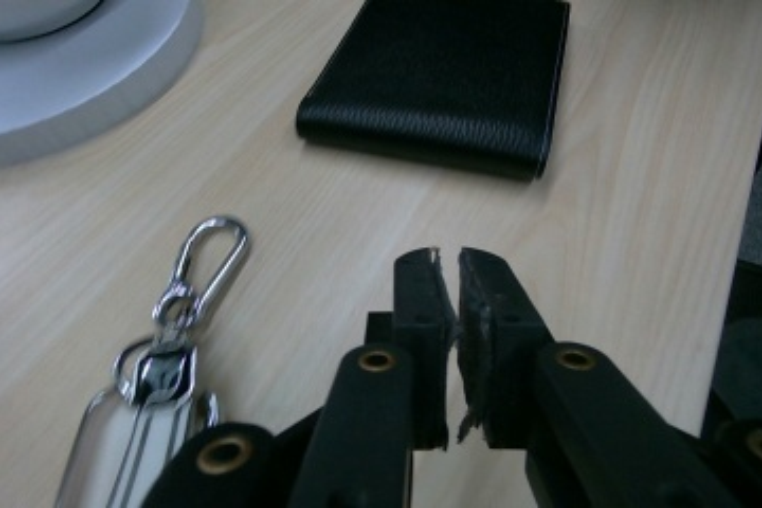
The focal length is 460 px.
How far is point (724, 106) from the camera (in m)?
0.202
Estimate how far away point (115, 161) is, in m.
0.185
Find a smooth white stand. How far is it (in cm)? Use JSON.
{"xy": [56, 85], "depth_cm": 18.9}
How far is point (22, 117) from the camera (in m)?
0.180
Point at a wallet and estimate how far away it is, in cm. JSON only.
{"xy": [434, 89], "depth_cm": 17.9}
